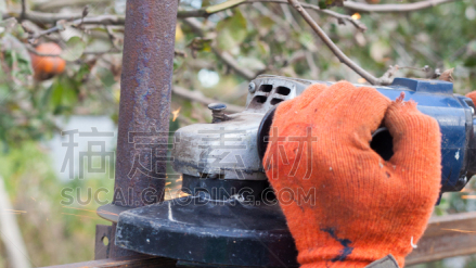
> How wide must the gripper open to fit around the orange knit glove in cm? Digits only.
10.9
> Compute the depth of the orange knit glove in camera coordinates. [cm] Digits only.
56.0
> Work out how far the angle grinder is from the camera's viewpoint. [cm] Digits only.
66.4
